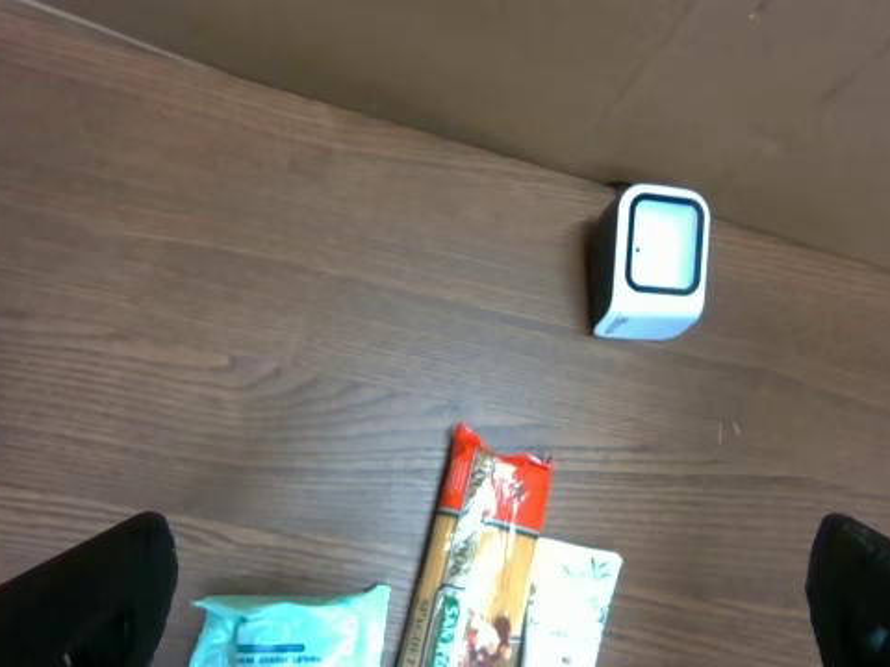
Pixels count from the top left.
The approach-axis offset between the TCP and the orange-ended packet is 0.24 metres.
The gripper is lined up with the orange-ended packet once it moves 0.01 metres left and 0.28 metres down.
